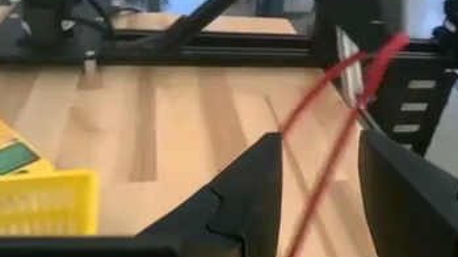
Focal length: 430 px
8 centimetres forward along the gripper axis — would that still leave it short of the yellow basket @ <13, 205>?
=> yes
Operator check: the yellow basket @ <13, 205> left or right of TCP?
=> left
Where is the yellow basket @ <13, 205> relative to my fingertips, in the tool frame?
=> left by 19.2 centimetres; down by 12.1 centimetres; forward by 13.6 centimetres
